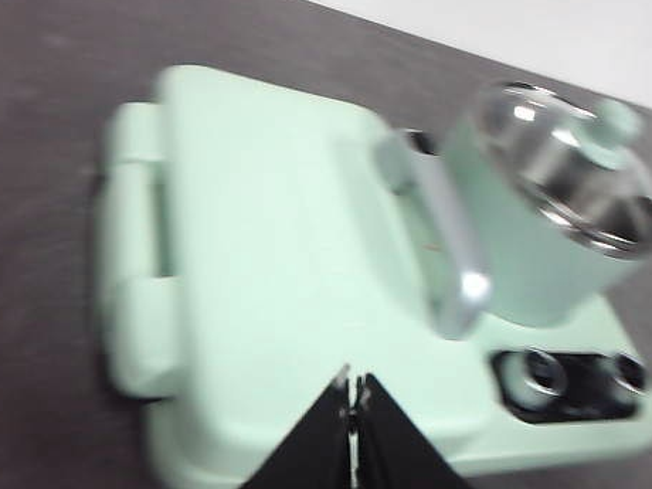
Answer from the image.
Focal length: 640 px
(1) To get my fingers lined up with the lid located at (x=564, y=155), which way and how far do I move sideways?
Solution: 13.7 centimeters right or so.
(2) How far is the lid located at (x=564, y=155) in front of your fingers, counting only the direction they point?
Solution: Estimated 30.9 centimeters.
